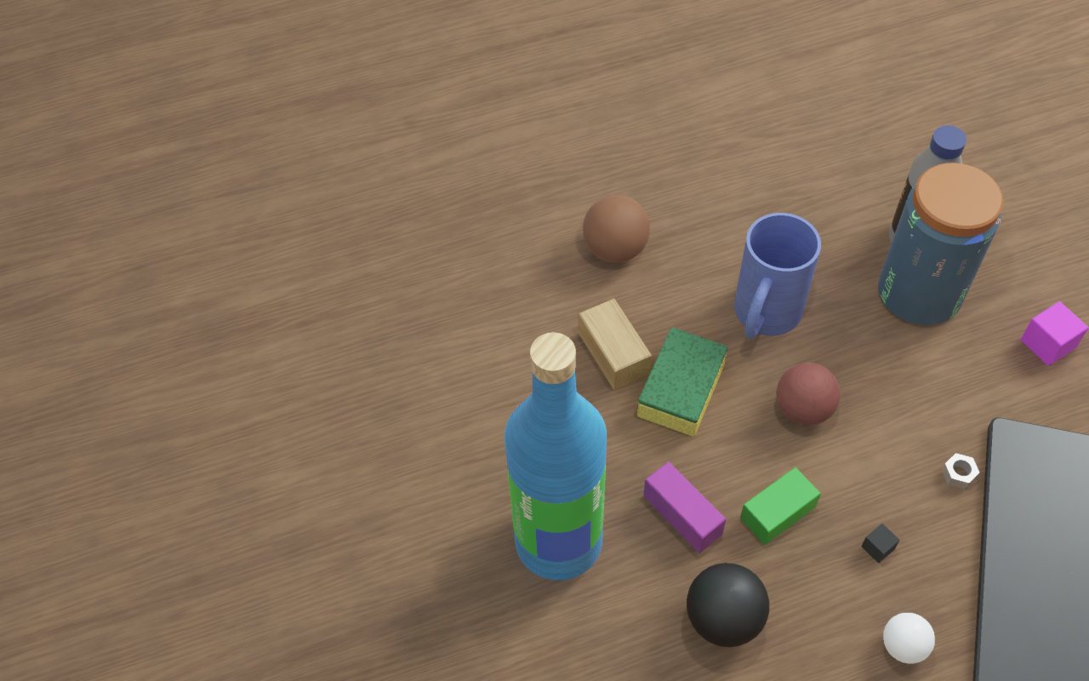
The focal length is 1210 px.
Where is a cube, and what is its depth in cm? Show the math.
Pixel: (1054, 333)
Edge pixels: (1035, 352), (1072, 313)
Span in the image = √((1072 - 1035)² + (352 - 313)²) = 54 px
Real span ≈ 4.8 cm
Distance from the camera = focal length · real span / span in the image = 1210 · 4.8 / 54 = 107.6 cm
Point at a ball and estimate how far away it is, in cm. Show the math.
Pixel: (909, 638)
Edge pixels: (883, 638), (934, 638)
Span in the image = 934 - 883 = 51 px
Real span ≈ 3.9 cm
Distance from the camera = focal length · real span / span in the image = 1210 · 3.9 / 51 = 92.5 cm
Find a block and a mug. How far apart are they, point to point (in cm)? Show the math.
Block: at (779, 506), depth ≈ 103.1 cm
Mug: at (773, 285), depth ≈ 109.4 cm
Gap in the image plane ≈ 19.1 cm
Depth gap = 109.4 - 103.1 = 6.3 cm
Total distance = √(gap in the image plane² + depth gap²) = √(19.1² + 6.3²) = 20.1 cm
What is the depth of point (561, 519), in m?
0.928
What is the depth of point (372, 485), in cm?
108.2
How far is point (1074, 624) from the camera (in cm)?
98.5
